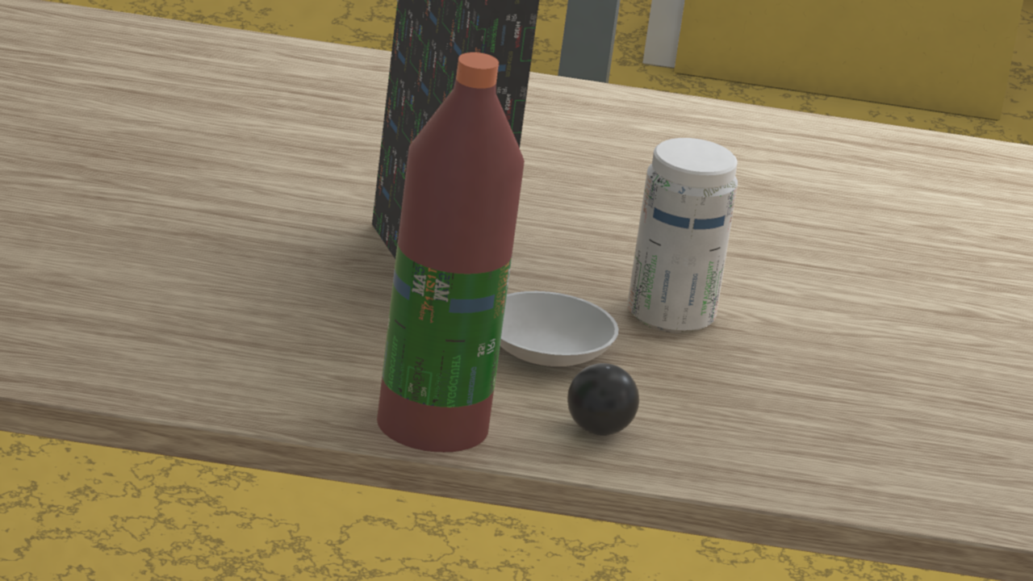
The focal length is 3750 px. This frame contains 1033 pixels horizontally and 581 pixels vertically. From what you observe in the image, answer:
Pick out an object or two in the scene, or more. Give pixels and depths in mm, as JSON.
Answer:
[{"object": "jar", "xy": [683, 236], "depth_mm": 3075}, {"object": "ball", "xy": [603, 399], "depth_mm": 2912}]

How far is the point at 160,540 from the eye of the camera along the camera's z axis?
4.213 m

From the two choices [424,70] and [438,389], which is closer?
[438,389]

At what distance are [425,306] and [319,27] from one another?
278.8 cm

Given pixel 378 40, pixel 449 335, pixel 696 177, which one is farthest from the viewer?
pixel 378 40

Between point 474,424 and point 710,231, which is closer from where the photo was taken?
point 474,424

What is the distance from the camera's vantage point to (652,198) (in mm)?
3079

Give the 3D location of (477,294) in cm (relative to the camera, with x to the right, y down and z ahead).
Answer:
(-3.0, 0.3, 283.5)

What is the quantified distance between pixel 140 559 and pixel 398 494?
13.76 inches

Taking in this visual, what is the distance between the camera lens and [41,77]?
3.430 metres

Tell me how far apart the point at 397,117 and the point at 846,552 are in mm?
569

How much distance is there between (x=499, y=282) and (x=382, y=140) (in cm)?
38.5

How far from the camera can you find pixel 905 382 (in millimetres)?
3092

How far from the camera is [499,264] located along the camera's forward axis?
9.304 ft

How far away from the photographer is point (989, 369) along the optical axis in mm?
3131

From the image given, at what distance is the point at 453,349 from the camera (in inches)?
112.25

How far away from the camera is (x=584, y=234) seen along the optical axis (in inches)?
128.77

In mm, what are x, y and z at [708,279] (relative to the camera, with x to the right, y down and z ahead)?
(159, -9, 3102)
